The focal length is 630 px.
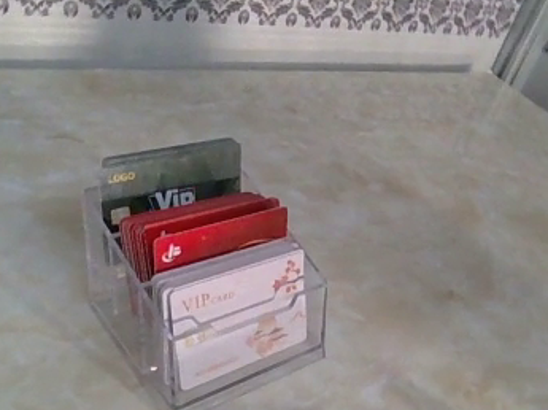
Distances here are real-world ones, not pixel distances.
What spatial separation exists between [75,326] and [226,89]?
341mm

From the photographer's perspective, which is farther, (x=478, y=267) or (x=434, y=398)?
(x=478, y=267)

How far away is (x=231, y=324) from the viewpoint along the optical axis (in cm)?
31.5

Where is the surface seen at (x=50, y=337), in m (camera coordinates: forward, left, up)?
(0.325, 0.119, -0.071)

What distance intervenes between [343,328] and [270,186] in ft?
0.496

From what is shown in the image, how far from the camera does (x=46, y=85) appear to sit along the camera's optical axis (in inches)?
21.42

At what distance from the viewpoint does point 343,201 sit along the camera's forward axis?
1.673ft

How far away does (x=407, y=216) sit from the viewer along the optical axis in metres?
0.513

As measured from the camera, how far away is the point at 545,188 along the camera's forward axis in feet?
2.043

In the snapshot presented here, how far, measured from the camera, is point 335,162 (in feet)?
1.828

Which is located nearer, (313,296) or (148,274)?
(148,274)

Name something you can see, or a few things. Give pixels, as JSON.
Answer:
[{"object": "clear rack", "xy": [132, 347]}]

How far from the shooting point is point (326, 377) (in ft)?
1.149

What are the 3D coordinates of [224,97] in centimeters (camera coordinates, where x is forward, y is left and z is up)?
(60.7, 4.7, 10.0)

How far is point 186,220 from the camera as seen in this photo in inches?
12.77

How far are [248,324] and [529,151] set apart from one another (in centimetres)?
47.6

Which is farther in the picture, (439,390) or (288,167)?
(288,167)
